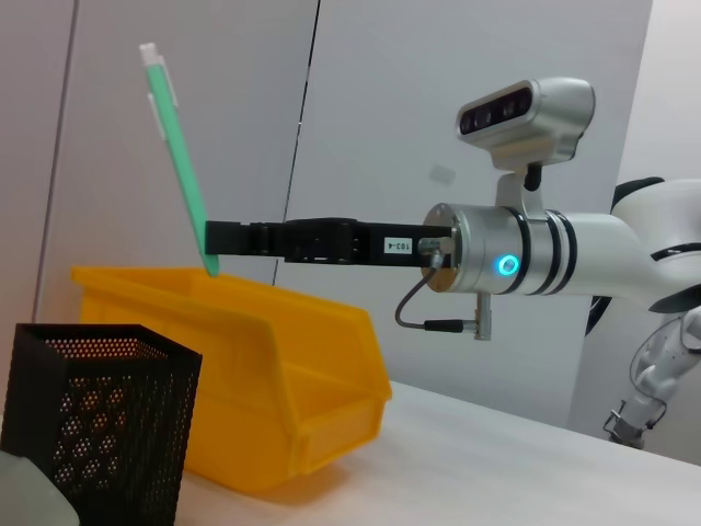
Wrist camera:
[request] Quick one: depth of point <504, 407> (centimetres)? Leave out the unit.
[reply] 84.2
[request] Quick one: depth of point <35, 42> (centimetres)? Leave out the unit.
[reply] 47.9
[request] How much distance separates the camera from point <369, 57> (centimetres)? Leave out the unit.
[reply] 85.8
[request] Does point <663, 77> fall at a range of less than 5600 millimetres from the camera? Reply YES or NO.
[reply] YES
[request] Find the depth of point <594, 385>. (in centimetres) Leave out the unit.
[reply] 235.4
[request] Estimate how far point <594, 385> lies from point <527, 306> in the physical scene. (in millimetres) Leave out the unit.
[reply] 1698
